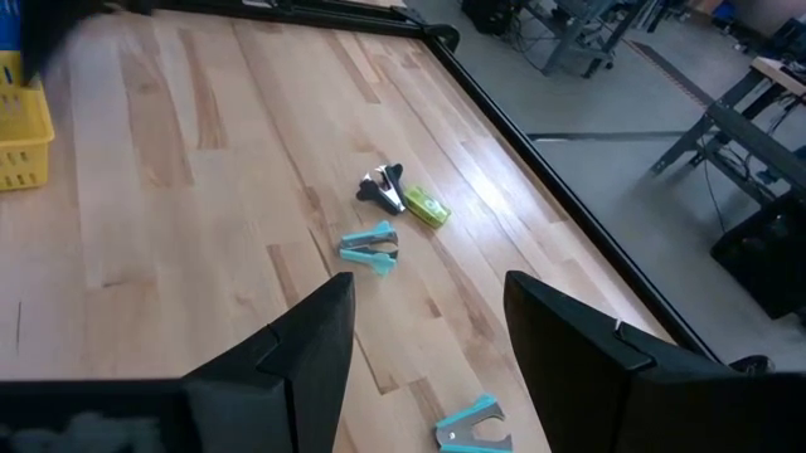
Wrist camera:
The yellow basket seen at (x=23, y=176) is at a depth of 31.0 centimeters.
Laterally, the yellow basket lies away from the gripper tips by 29.9 centimeters to the left.
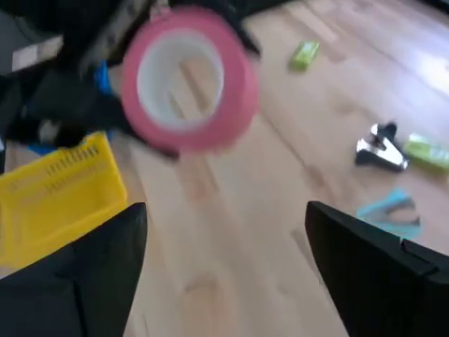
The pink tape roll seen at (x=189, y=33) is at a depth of 13.7 centimeters.
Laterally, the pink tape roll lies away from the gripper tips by 1.8 centimeters to the left.
